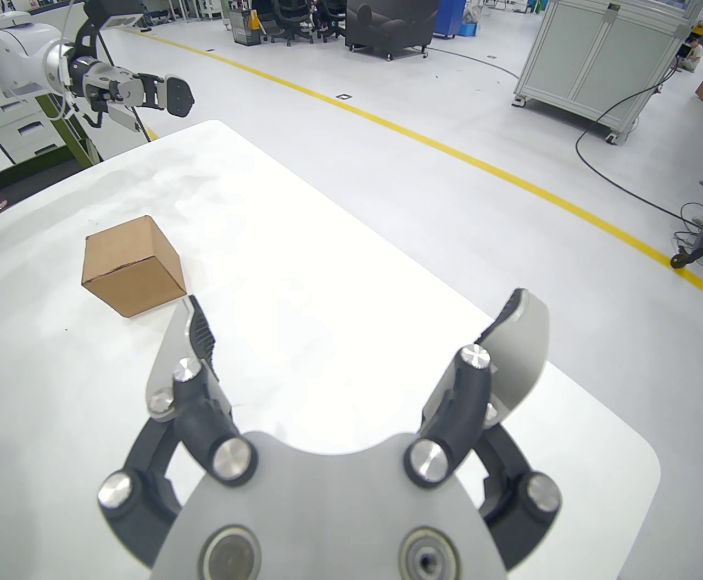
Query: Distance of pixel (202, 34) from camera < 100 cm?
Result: No.
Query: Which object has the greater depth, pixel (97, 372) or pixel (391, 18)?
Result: Pixel (391, 18).
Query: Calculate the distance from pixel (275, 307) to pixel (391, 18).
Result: 316.5 cm.
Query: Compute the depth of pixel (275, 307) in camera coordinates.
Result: 34.0 cm.
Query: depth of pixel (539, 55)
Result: 183.0 cm.
